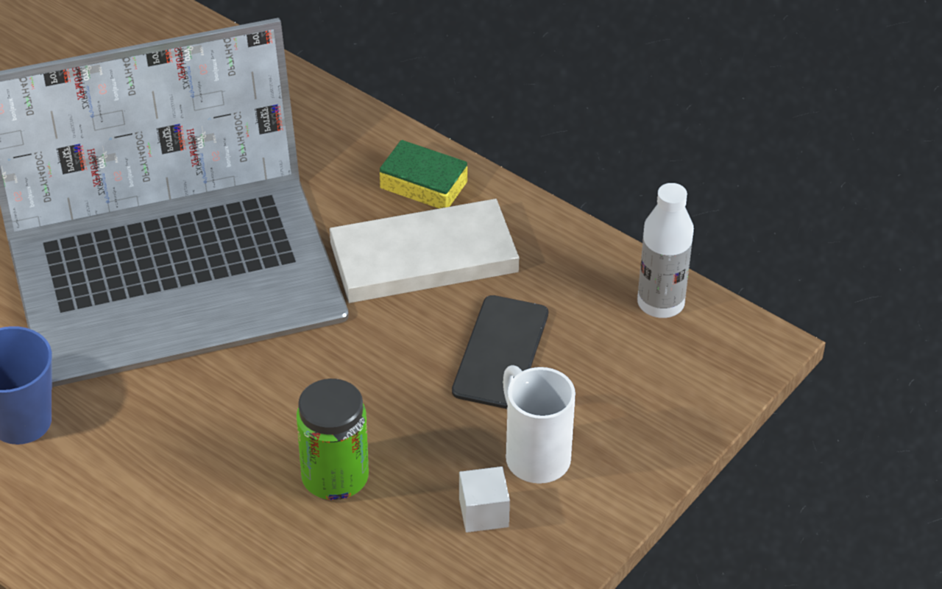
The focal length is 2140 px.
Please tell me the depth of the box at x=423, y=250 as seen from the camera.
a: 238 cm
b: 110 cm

a: 238 cm

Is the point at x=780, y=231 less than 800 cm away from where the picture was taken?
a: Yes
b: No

a: Yes

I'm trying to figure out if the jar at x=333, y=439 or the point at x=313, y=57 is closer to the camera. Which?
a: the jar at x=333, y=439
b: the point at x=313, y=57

a: the jar at x=333, y=439

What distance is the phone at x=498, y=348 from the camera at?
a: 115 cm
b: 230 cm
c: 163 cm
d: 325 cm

b: 230 cm

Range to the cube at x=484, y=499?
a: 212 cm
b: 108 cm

a: 212 cm

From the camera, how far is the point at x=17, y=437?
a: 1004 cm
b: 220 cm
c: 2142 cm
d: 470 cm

b: 220 cm

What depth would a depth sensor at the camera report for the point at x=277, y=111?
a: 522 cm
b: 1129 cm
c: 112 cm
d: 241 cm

d: 241 cm

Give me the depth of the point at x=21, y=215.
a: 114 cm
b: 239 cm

b: 239 cm

